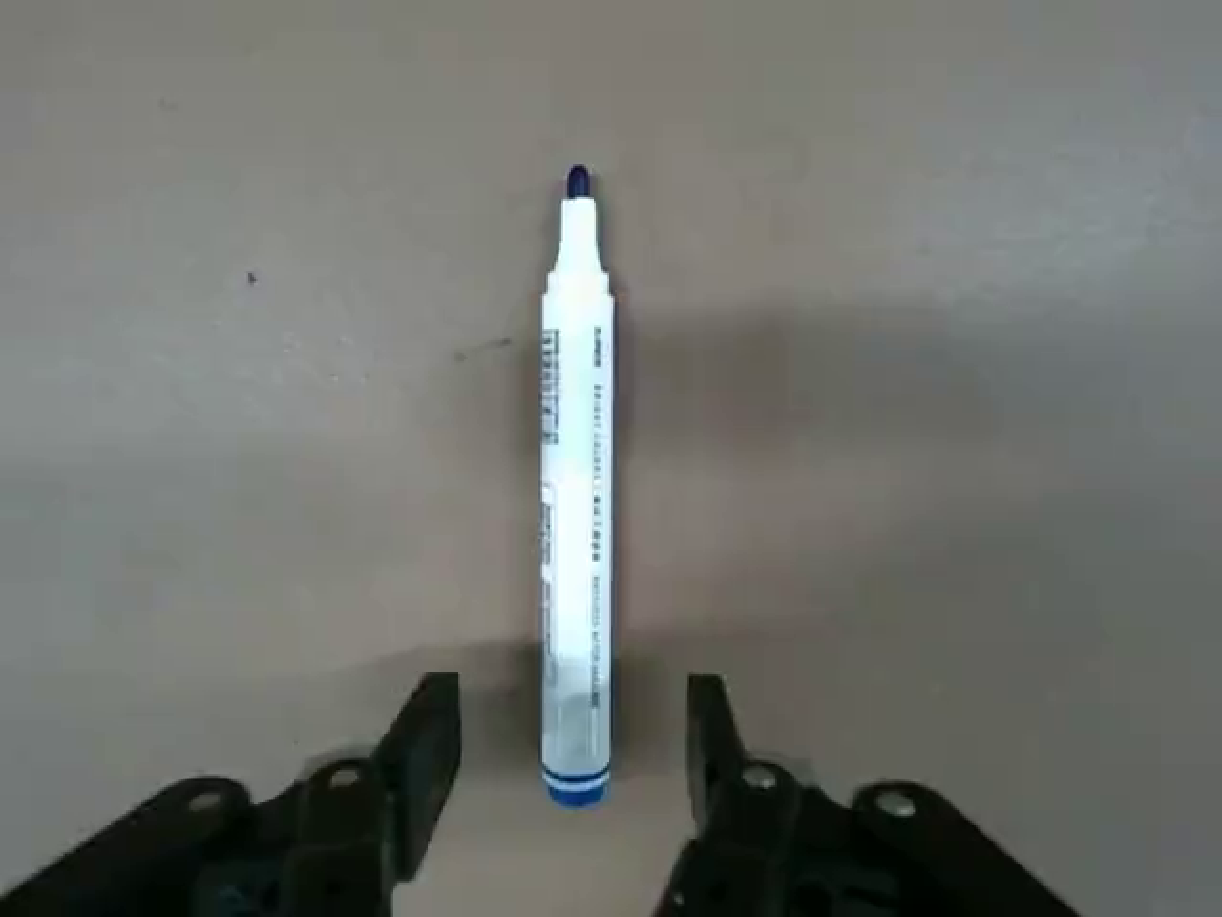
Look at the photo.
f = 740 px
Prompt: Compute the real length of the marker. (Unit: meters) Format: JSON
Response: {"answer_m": 0.138}

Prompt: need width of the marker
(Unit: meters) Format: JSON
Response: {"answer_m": 0.015}

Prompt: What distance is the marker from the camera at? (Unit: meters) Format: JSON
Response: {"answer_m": 0.154}

